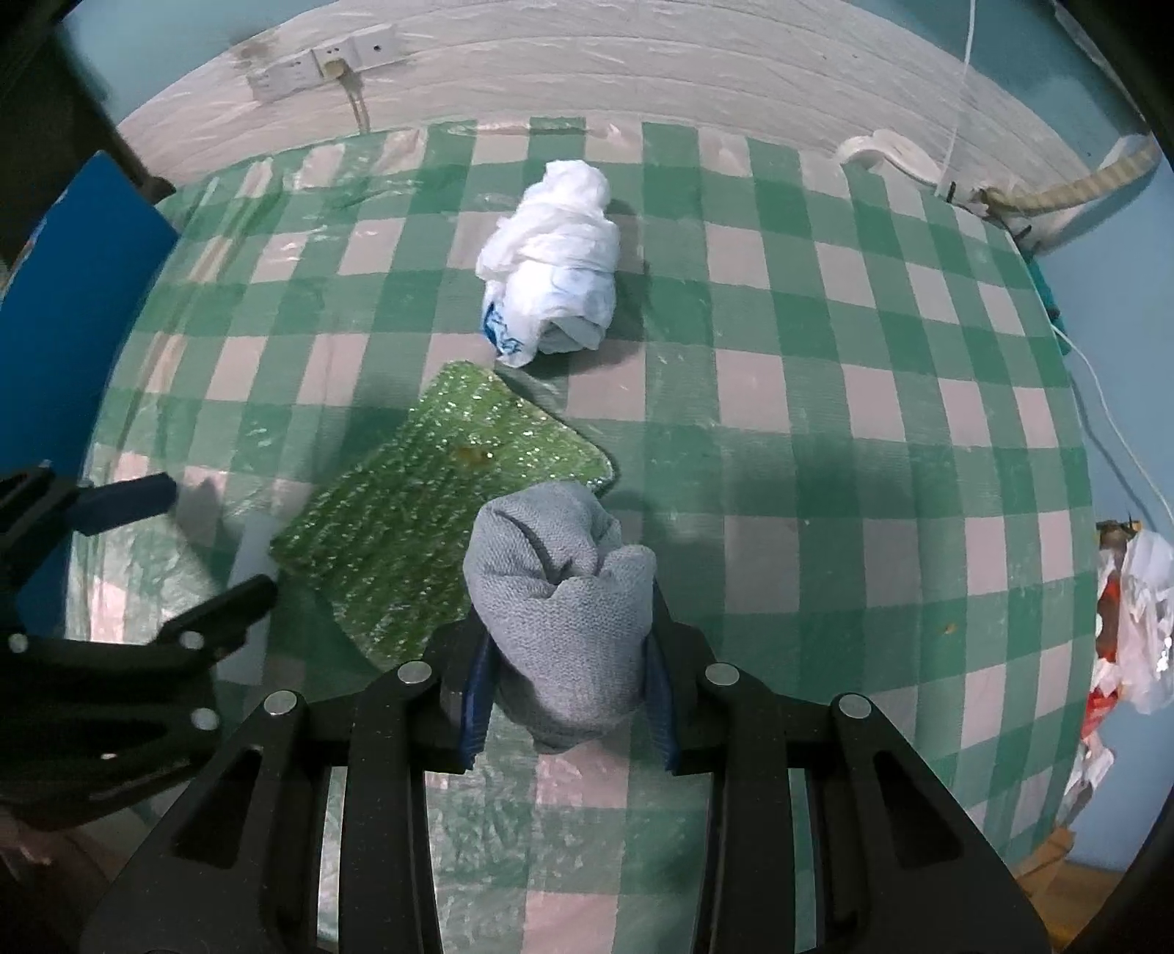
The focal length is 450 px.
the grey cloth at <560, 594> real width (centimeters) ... 3.4
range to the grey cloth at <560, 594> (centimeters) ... 8.1
